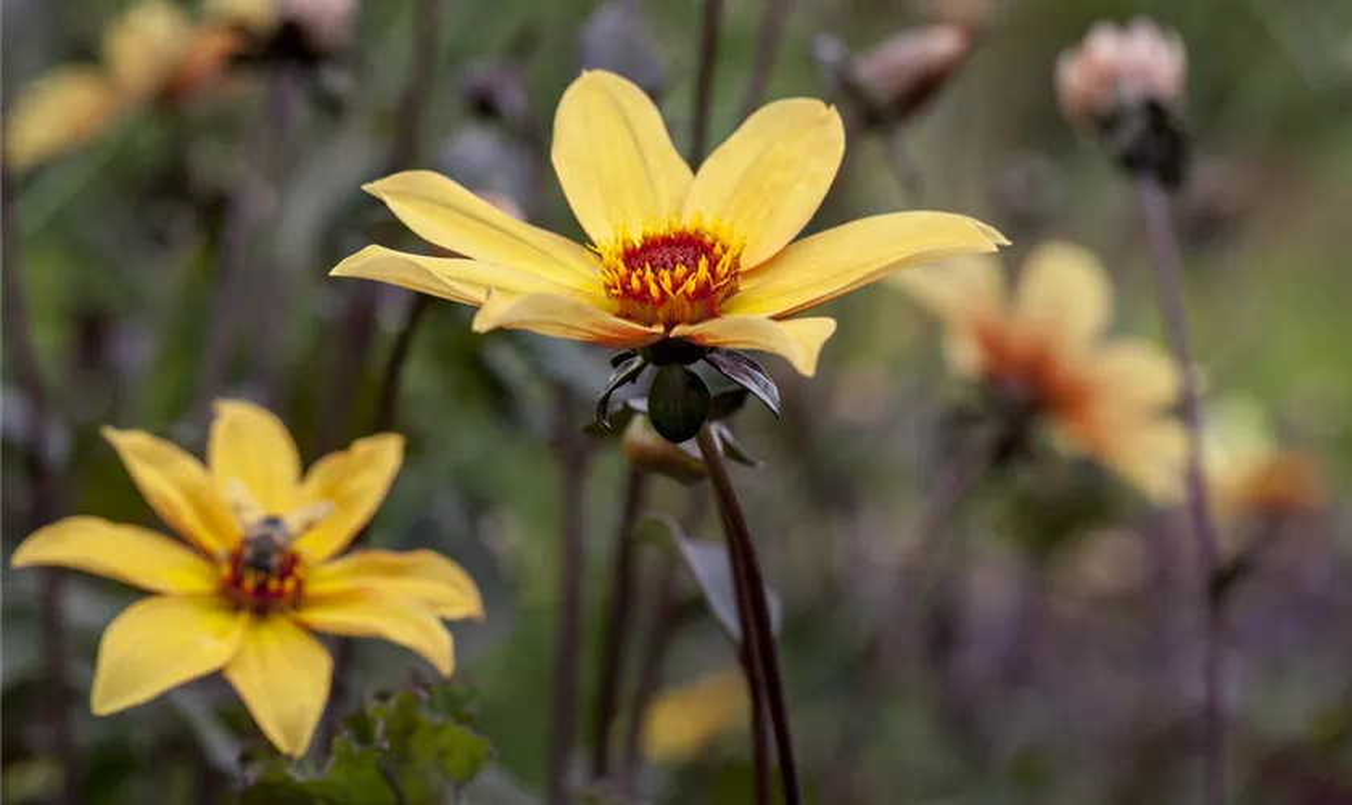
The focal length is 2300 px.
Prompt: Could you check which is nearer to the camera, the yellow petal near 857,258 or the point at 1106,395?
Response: The yellow petal near 857,258, by the look of it.

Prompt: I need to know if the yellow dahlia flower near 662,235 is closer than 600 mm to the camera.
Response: yep

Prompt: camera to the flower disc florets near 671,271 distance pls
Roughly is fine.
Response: Estimated at 308 mm.

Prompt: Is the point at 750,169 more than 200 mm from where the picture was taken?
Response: yep

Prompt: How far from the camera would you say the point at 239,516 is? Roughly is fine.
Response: It's 348 mm away.

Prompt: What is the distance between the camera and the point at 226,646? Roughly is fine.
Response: About 322 mm from the camera.

